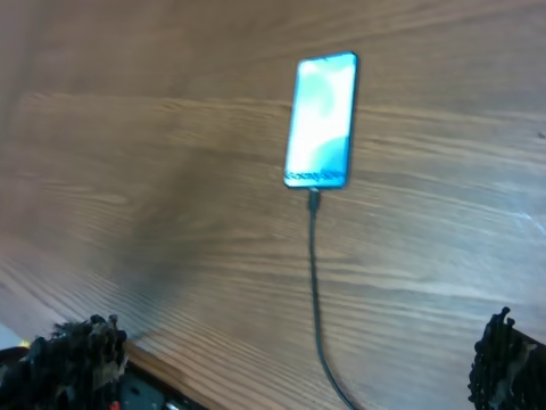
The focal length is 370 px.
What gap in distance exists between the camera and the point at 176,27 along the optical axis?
1.984ft

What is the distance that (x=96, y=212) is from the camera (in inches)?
24.06

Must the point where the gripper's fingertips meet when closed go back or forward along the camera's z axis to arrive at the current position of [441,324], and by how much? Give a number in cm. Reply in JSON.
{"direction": "forward", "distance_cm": 21.9}

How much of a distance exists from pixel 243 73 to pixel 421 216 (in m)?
0.31

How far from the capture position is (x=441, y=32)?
1.207 ft

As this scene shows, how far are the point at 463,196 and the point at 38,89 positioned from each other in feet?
2.81

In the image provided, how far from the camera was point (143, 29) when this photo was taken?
25.75 inches

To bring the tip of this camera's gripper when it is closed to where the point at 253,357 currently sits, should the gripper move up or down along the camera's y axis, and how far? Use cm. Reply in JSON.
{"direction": "down", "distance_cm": 13.2}

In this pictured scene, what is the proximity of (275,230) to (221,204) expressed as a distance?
90mm

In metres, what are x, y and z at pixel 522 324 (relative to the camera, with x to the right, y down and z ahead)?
(0.203, 0.097, 0.282)

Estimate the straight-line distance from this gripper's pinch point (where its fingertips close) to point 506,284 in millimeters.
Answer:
276

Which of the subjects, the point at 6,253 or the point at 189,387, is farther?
the point at 6,253

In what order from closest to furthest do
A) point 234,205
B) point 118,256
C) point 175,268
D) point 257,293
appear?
point 257,293, point 234,205, point 175,268, point 118,256

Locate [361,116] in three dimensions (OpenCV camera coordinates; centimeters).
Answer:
(9.7, -9.7, 39.7)

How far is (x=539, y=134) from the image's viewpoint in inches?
11.88

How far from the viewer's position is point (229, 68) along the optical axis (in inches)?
20.51

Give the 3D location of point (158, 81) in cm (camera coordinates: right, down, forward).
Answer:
(-18.0, -19.6, 59.9)

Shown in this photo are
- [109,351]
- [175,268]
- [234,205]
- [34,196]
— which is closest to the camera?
[109,351]

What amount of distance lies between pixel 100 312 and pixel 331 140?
0.42 m

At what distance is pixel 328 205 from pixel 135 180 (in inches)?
12.71

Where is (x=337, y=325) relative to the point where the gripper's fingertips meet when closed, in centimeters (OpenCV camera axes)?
(5.7, 8.5, 26.9)

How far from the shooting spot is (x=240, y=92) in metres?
0.50

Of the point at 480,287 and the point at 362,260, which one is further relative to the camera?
the point at 362,260

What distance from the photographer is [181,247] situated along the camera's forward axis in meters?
0.50

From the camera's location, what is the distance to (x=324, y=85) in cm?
42.1

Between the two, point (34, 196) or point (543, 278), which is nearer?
point (543, 278)

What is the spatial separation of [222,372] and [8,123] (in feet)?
2.50
